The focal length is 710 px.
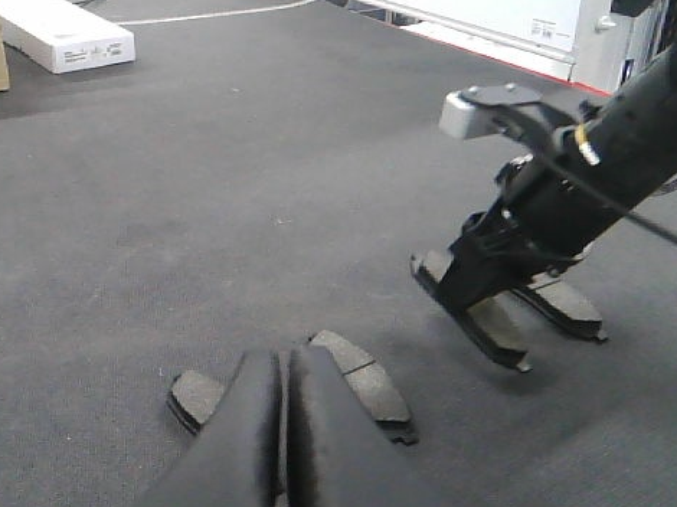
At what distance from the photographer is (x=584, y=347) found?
1.806ft

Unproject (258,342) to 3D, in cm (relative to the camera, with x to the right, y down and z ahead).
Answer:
(-6.0, 6.6, 53.0)

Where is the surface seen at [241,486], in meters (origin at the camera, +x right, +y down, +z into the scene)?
(-0.011, 0.026, 0.081)

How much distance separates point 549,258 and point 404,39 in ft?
3.224

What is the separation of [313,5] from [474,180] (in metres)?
0.931

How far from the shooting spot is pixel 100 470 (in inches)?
16.52

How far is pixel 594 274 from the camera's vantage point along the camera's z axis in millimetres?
640

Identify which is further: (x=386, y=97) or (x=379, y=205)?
(x=386, y=97)

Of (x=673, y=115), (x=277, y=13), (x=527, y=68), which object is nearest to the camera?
(x=673, y=115)

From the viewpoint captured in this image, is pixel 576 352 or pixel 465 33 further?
pixel 465 33

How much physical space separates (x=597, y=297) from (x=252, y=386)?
21.60 inches

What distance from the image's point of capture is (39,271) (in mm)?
594

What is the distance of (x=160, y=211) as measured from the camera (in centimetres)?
69.8

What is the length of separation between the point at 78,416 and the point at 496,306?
0.296 m

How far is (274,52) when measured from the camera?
4.037 feet

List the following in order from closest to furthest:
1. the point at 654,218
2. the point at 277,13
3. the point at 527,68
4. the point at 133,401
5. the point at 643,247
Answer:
the point at 133,401 < the point at 643,247 < the point at 654,218 < the point at 527,68 < the point at 277,13

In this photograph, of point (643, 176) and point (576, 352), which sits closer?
point (643, 176)

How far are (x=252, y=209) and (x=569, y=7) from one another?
2.298 feet

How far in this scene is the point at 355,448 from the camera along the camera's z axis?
0.090 meters

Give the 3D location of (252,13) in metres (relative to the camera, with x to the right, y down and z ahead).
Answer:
(-0.183, -0.514, 1.493)

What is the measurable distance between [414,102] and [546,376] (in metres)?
0.588

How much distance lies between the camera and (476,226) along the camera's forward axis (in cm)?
45.5

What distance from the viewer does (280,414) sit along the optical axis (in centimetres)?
10.5
